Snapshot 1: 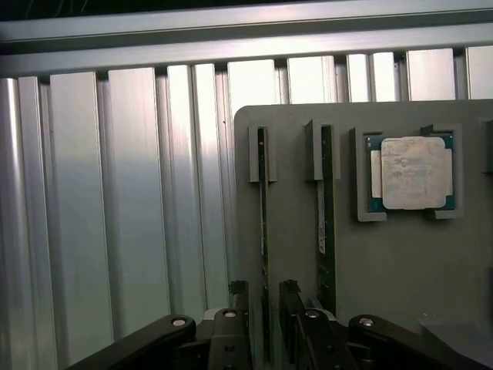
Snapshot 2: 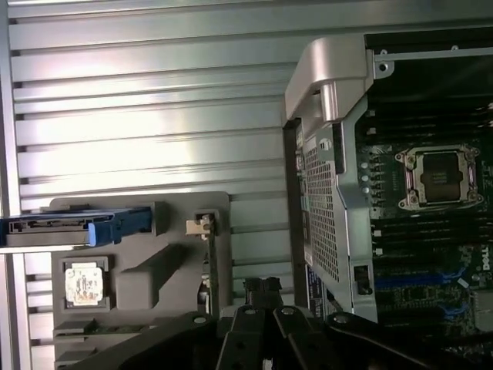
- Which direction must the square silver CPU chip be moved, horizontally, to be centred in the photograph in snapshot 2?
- Right.
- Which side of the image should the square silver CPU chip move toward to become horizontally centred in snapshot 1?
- Left.
